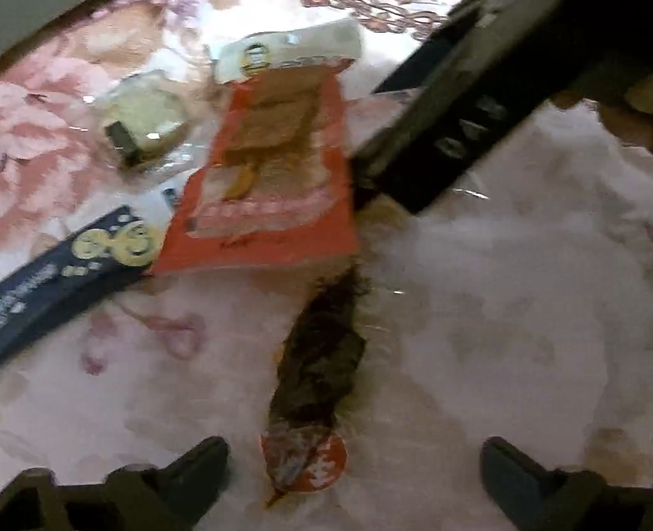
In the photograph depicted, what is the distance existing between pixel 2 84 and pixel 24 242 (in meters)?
0.084

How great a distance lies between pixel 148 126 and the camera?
0.204 m

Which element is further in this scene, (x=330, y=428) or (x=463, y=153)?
(x=330, y=428)

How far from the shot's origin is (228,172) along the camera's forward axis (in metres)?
0.177

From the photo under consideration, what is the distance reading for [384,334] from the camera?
17.3 cm

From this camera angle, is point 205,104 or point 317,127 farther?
point 205,104

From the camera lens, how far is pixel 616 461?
5.45 inches

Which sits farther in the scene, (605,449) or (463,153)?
(605,449)

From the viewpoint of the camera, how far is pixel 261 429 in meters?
0.154

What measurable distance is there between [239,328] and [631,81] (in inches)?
6.41

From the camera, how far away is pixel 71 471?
13.9 centimetres

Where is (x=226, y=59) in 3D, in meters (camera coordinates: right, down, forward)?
(-0.056, -0.116, 0.242)

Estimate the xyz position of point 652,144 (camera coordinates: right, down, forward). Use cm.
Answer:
(11.8, -5.0, 14.1)

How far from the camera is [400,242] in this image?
0.197 metres

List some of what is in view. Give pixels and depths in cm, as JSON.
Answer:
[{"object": "floral bedspread", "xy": [509, 340], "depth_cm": 16.9}]

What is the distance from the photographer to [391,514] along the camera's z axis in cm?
13.5

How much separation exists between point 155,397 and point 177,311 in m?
0.036

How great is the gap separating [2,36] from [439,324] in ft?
0.778
